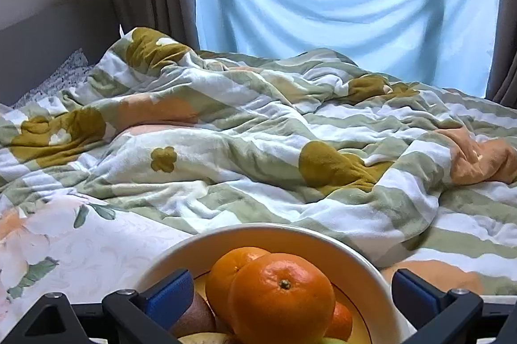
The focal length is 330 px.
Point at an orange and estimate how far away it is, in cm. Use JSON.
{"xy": [281, 301], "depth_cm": 15.2}
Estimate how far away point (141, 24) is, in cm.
127.0
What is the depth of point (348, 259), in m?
0.235
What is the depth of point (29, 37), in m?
0.902
